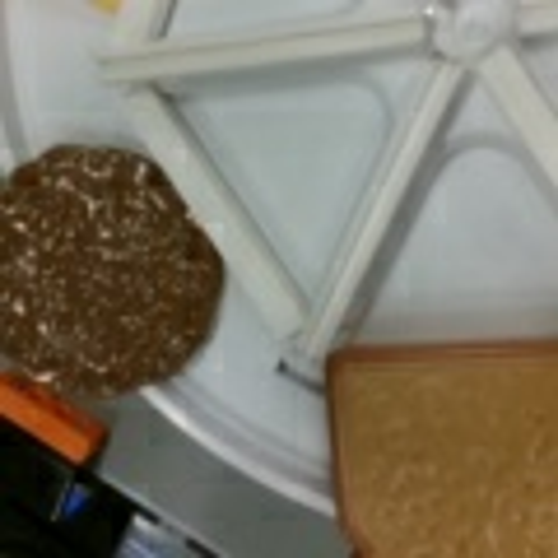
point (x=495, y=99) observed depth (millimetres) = 154
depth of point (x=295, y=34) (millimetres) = 161
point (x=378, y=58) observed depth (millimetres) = 163
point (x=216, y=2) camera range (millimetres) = 181
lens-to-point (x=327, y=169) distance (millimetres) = 183
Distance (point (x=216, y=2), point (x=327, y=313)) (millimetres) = 84
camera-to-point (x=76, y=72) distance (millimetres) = 196
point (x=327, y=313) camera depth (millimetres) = 175
